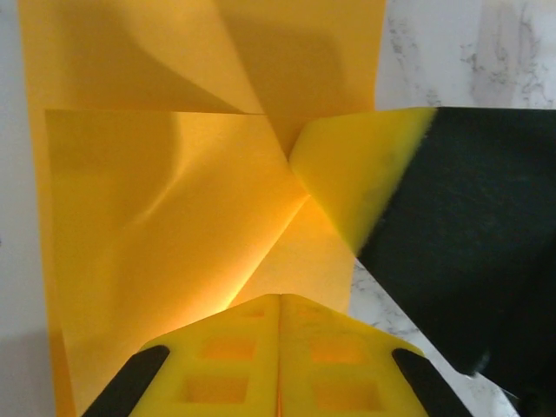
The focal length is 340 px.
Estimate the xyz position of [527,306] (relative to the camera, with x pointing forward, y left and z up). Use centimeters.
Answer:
(6.4, -4.7, -1.9)

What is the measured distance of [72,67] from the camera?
2.62 inches

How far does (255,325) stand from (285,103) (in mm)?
60

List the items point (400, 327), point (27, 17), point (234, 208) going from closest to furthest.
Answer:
point (27, 17), point (234, 208), point (400, 327)

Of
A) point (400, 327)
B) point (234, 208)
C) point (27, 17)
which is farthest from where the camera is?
point (400, 327)

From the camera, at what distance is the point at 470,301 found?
0.066m

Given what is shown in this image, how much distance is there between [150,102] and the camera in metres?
0.076

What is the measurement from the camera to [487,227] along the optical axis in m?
0.065

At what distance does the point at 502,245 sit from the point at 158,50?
82 mm

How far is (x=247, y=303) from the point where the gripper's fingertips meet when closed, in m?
0.016

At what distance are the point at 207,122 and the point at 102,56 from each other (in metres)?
0.025

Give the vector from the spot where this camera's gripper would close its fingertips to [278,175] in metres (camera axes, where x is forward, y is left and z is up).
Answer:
(0.004, 0.001, 0.039)

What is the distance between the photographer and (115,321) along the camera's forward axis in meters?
0.080

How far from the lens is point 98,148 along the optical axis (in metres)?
0.070

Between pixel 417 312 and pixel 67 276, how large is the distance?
7.4 centimetres

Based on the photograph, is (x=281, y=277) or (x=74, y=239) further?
(x=281, y=277)

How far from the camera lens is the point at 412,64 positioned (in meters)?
0.126

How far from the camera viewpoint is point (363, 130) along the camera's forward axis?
0.079m

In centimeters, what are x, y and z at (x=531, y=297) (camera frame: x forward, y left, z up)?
(6.3, -4.8, -1.7)

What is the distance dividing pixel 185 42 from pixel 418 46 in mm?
90

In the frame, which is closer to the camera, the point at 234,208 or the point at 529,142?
the point at 529,142

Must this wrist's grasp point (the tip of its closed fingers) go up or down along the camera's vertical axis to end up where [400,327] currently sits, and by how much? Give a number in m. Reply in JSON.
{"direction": "down", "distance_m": 0.028}

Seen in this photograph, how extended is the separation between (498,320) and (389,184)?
3.3 cm

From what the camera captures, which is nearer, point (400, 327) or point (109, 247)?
point (109, 247)

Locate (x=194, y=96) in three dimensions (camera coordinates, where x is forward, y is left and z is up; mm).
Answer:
(81, 20, 26)

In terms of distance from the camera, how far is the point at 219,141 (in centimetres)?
8.4

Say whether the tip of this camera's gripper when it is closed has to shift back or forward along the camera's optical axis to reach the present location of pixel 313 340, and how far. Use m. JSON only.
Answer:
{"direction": "back", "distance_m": 0.026}
